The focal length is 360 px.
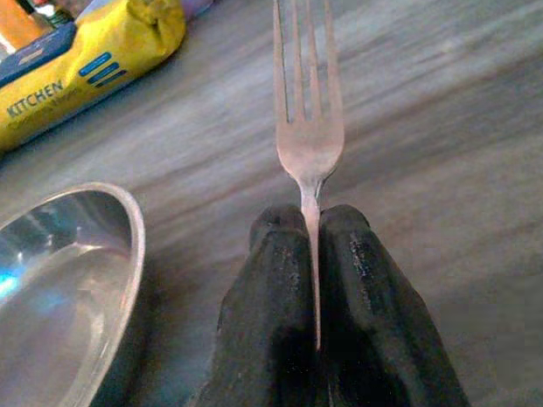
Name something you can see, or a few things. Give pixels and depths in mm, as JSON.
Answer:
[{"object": "fork", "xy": [309, 147], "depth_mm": 123}]

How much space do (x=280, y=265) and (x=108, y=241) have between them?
0.418ft

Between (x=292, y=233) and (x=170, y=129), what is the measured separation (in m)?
0.193

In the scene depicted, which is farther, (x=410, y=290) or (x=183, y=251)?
(x=183, y=251)

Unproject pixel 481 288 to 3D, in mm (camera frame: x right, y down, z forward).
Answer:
(53, 22, 89)

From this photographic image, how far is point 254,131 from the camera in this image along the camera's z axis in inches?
7.45

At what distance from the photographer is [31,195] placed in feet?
0.905

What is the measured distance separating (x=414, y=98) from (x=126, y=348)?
14.5 cm

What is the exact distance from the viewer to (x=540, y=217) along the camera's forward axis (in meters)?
0.094

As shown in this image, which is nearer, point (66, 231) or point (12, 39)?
point (66, 231)

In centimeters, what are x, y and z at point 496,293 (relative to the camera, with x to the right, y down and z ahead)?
(5.6, 2.2, 8.7)

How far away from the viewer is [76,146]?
0.986ft

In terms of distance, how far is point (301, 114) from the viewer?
12.9 centimetres

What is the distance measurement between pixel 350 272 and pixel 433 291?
0.040m

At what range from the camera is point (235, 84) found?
0.791ft

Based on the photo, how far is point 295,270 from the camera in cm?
6.5

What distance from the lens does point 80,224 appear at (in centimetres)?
17.2

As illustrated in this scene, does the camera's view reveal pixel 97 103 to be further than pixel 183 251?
Yes
